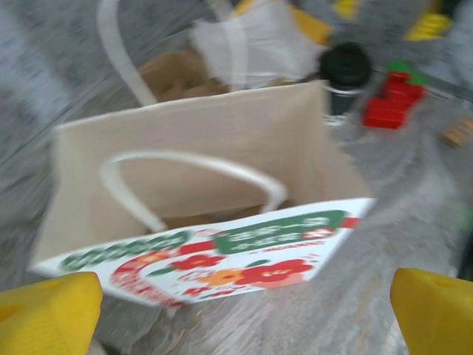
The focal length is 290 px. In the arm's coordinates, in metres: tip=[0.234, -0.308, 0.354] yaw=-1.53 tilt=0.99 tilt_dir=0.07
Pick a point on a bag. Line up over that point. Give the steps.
Bag: at (276, 251)
Going straight down, the gripper lands at: (255, 336)
Gap right in the picture ≈ 0.022 m
Gap up in the picture ≈ 0.058 m
Picture right, in the arm's axes = (cos(yaw), sin(yaw)) = (cos(-1.53), sin(-1.53)) = (0.041, -0.999)
Picture up, in the arm's axes = (-sin(yaw), cos(yaw)) = (0.999, 0.041)
Move = gap right · picture right + gap up · picture up = 0.022 · (0.041, -0.999) + 0.058 · (0.999, 0.041) = (0.059, -0.020) m
Target = tip + move = (0.234, -0.308) + (0.059, -0.020) = (0.293, -0.328) m
Distance to move = √(0.059² + (-0.020)²) = 0.062 m
Lined up before the move (within 0.02 m)? 0.062 ≥ 0.02, so no
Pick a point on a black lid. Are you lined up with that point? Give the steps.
Black lid: at (345, 66)
Going straight down, the gripper lands at: (255, 336)
Gap right in the picture ≈ 0.146 m
Gap up in the picture ≈ 0.356 m
Picture right, in the arm's axes = (cos(yaw), sin(yaw)) = (cos(-1.53), sin(-1.53)) = (0.041, -0.999)
Picture up, in the arm's axes = (-sin(yaw), cos(yaw)) = (0.999, 0.041)
Move = gap right · picture right + gap up · picture up = 0.146 · (0.041, -0.999) + 0.356 · (0.999, 0.041) = (0.362, -0.131) m
Target = tip + move = (0.234, -0.308) + (0.362, -0.131) = (0.596, -0.439) m
Distance to move = √(0.362² + (-0.131)²) = 0.385 m
Lined up (within 0.02 m)? 0.385 ≥ 0.02, so no
